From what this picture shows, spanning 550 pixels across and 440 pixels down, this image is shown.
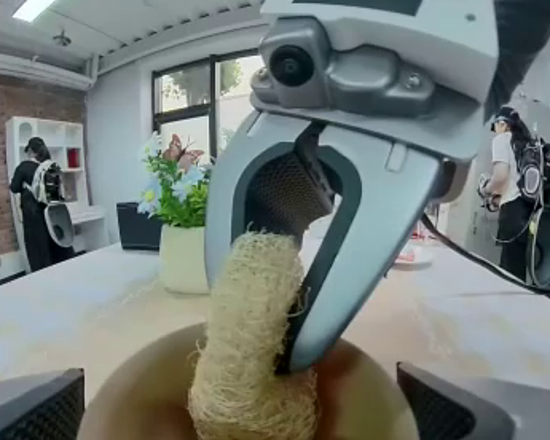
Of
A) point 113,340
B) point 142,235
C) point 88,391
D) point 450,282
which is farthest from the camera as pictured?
point 142,235

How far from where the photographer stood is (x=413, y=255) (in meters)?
0.420

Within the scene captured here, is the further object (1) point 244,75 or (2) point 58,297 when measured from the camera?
(1) point 244,75

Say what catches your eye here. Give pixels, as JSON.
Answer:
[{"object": "loofah scrubber", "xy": [252, 364]}]

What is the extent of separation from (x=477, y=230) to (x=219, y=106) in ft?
10.593

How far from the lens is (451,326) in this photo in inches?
8.03

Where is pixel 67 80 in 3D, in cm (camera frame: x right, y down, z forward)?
(-270.0, -201.5, 240.6)

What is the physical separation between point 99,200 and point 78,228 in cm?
56.5

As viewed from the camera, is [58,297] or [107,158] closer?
[58,297]

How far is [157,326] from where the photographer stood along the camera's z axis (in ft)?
0.638

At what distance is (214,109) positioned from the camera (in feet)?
9.695

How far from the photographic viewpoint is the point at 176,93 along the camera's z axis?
307.8cm

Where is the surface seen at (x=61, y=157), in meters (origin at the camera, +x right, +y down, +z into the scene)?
(-2.766, -0.941, 2.486)

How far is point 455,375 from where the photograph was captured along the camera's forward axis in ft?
0.449

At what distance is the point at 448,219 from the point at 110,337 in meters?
2.759

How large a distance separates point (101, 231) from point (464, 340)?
394.1cm

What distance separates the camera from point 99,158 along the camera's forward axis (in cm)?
305.0

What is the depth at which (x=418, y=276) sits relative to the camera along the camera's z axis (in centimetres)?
33.7
